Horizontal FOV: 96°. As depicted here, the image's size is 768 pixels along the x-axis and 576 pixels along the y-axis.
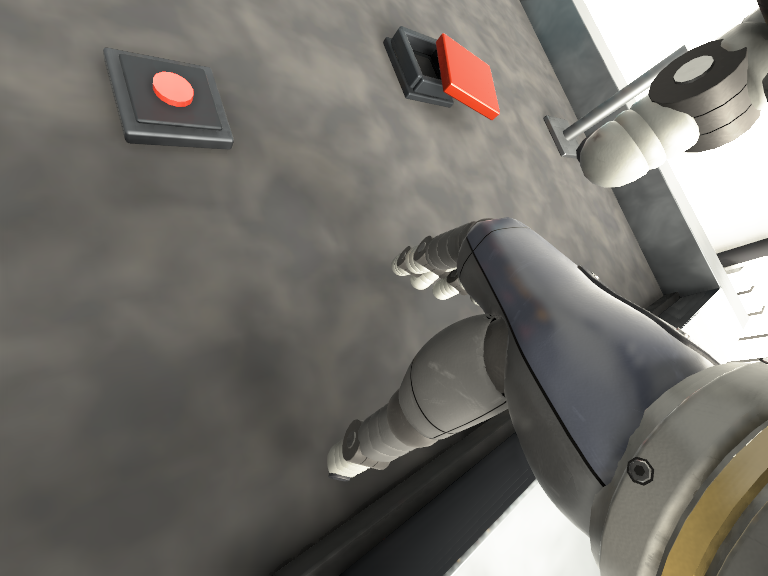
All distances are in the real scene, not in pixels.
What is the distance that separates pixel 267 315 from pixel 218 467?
0.080 metres

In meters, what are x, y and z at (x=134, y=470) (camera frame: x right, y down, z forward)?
(-0.107, 0.079, 0.148)

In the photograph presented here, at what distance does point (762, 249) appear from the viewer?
1.396 metres

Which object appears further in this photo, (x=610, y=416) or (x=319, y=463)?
(x=319, y=463)

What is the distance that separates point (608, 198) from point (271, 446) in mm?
637

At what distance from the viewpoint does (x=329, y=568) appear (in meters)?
0.159

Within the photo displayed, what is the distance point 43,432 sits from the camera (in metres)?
0.137

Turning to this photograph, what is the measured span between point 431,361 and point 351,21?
0.374m

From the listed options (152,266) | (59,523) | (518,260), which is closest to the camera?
(518,260)

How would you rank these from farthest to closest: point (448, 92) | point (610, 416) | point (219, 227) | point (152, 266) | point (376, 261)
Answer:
1. point (448, 92)
2. point (376, 261)
3. point (219, 227)
4. point (152, 266)
5. point (610, 416)

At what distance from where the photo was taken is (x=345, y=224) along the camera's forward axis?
0.254 meters

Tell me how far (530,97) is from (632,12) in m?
1.776

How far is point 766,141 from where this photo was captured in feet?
4.563

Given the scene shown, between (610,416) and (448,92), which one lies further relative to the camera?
(448,92)

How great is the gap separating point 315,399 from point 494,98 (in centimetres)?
34.2

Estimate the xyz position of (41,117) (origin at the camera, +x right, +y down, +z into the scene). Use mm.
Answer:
(-170, -85, 171)

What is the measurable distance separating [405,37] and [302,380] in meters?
0.340

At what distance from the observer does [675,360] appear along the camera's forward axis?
0.067m

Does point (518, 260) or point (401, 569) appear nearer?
point (518, 260)

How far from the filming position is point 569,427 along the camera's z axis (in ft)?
0.222

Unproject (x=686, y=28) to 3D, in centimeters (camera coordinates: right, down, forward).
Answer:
(132.5, -113.7, 150.7)

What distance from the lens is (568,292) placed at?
0.088 metres

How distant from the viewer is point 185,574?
0.146 meters
